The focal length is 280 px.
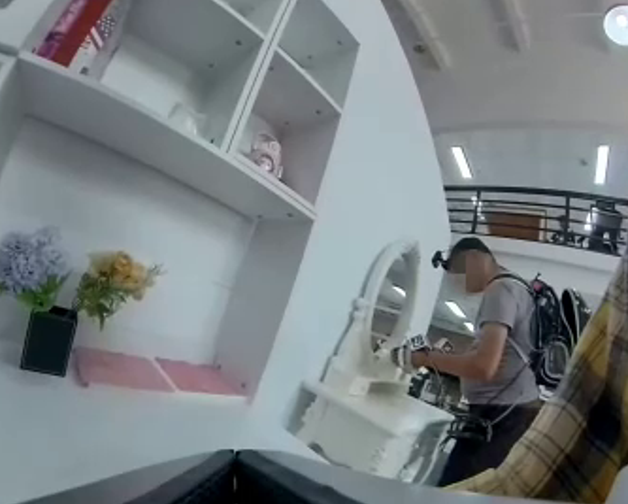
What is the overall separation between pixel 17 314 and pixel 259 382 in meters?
0.602

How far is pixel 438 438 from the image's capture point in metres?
1.413

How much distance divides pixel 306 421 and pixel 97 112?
1.247 meters

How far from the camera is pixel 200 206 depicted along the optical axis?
749 millimetres

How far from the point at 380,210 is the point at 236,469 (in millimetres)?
1462

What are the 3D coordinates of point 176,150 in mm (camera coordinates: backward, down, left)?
(-534, -219, 266)

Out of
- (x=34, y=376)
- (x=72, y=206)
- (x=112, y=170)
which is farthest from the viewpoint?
(x=112, y=170)

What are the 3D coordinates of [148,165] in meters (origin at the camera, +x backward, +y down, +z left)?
(-0.632, -0.235, 0.396)

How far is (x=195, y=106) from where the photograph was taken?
0.705 metres

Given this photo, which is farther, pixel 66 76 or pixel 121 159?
pixel 121 159

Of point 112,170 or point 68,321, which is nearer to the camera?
point 68,321

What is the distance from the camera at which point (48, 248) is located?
26.9cm

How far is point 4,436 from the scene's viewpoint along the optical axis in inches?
6.09

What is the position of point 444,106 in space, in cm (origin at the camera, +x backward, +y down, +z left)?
(-466.5, -239.4, -219.5)

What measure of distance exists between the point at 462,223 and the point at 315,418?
3.976 metres

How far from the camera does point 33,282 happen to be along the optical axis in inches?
10.02

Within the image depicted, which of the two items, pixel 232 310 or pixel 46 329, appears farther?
pixel 232 310

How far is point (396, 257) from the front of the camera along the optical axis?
1.538 metres

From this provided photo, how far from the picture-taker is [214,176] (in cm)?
62.7

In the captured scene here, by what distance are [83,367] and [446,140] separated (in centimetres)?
565.9

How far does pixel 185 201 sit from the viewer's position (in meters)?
0.713

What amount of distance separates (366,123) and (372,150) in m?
0.122

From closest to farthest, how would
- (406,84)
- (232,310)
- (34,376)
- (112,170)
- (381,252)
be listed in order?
(34,376), (112,170), (232,310), (381,252), (406,84)
